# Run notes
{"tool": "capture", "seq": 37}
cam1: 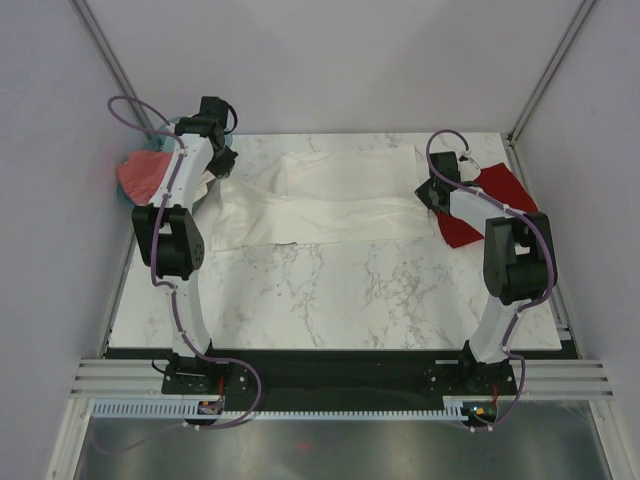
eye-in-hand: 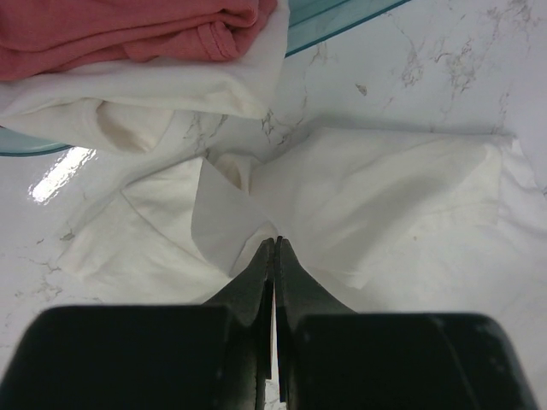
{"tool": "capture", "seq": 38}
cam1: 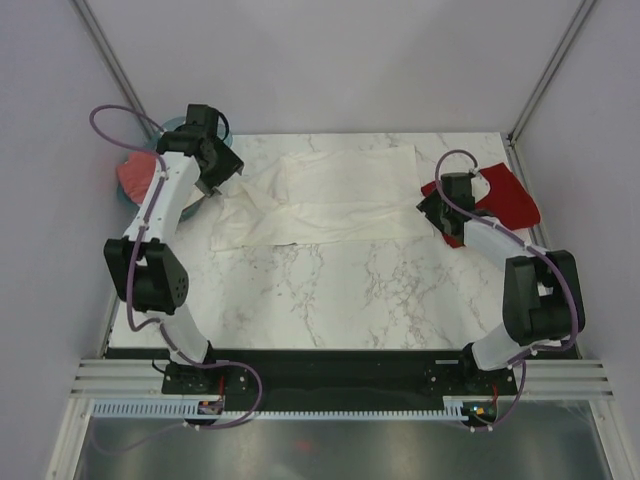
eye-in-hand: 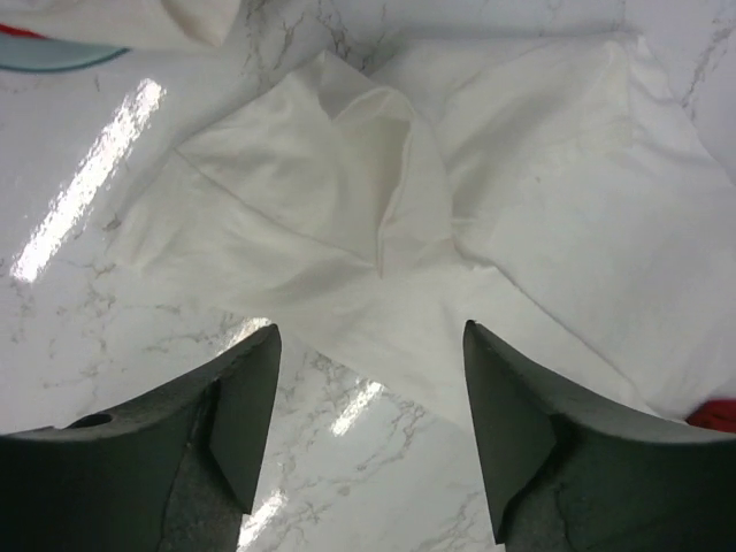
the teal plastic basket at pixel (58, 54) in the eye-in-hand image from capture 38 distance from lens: 18.4 cm
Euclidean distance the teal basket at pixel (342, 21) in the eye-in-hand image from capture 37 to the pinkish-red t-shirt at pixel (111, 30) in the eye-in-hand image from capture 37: 16.8 cm
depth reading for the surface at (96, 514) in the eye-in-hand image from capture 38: 5.6 cm
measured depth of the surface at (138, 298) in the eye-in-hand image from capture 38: 30.6 cm
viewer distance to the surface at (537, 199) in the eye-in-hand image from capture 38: 36.6 cm
